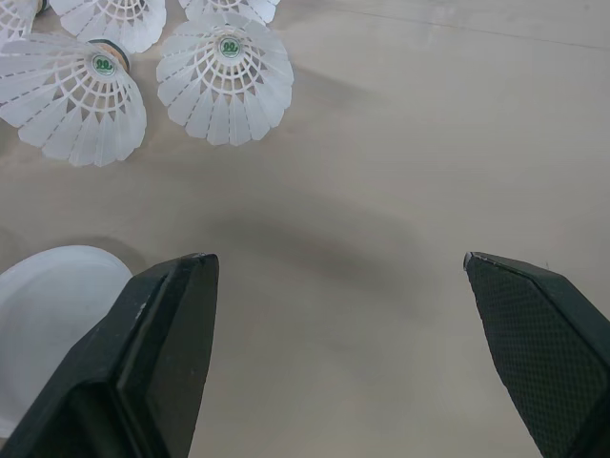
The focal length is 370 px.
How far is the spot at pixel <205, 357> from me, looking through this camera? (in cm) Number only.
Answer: 8.2
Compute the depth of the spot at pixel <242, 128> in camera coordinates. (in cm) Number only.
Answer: 19.1
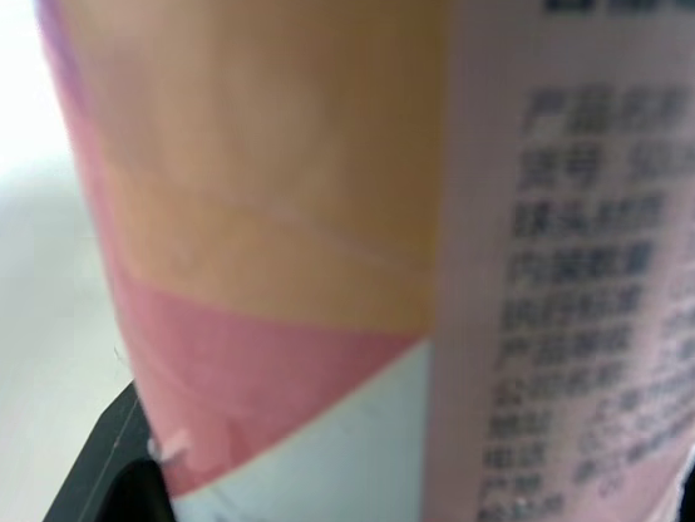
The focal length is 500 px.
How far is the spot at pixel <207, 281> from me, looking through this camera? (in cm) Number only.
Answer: 5.4
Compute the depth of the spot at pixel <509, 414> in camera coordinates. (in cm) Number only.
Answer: 4.8
